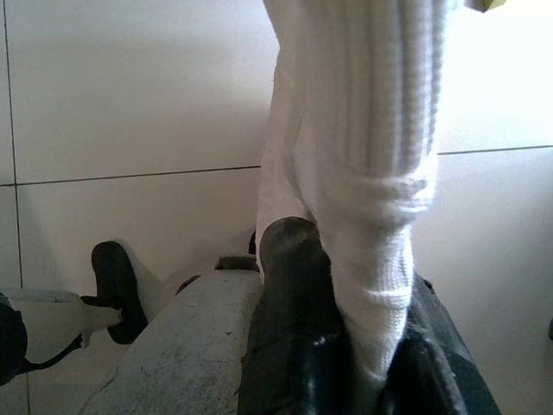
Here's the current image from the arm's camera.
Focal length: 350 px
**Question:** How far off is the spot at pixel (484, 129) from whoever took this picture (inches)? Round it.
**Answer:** 24in

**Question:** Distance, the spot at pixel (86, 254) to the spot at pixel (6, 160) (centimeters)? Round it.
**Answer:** 21cm

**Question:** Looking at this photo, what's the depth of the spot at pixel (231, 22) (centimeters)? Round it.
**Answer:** 56cm

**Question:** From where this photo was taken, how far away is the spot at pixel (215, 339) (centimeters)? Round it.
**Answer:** 13cm

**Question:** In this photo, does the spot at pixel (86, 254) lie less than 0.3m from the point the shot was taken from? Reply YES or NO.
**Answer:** NO

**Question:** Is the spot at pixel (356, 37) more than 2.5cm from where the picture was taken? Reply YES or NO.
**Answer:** YES

